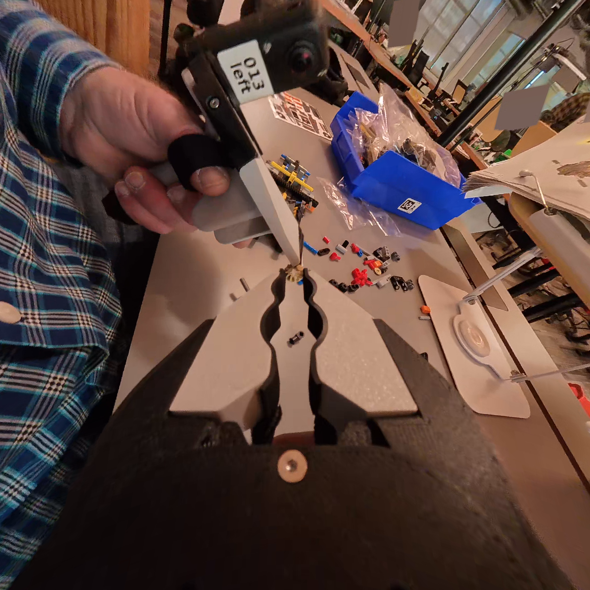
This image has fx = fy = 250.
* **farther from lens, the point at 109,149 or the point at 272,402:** the point at 109,149
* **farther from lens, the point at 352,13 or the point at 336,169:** the point at 352,13
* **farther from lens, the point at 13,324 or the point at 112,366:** the point at 112,366
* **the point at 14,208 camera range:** 123 millimeters
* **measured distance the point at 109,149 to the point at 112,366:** 154 millimeters
